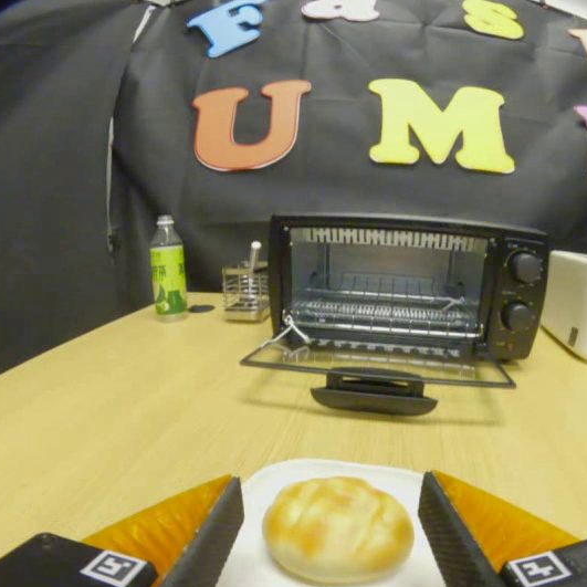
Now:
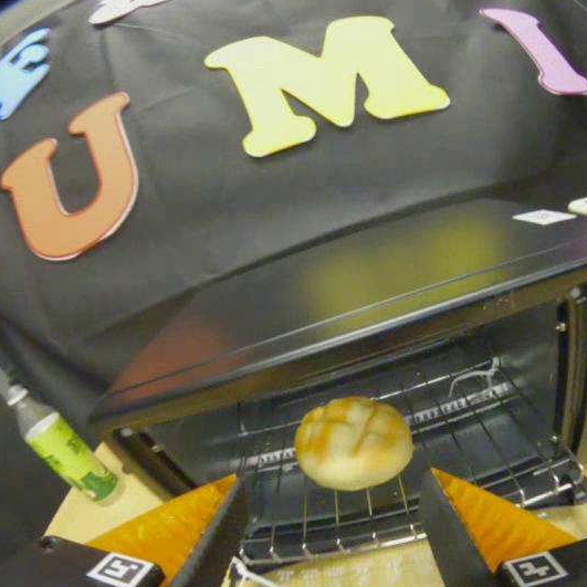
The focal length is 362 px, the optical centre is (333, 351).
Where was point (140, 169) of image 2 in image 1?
[299, 138]
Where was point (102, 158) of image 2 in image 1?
[276, 119]
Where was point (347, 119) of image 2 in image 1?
[440, 159]
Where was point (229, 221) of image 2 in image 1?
[340, 192]
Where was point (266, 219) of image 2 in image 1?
[364, 200]
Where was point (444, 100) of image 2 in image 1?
[511, 168]
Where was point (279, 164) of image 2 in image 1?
[386, 170]
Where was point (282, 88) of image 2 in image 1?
[409, 123]
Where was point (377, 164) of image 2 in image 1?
[448, 193]
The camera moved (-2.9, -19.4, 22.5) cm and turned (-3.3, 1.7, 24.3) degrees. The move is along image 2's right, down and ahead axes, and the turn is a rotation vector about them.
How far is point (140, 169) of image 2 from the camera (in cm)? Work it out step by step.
Same point in image 1: (299, 138)
Lens distortion: too large to triangulate
Depth by eye ≈ 44.4 cm
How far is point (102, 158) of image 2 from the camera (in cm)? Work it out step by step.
Same point in image 1: (276, 119)
Lens distortion: too large to triangulate
Depth by eye ≈ 42.7 cm
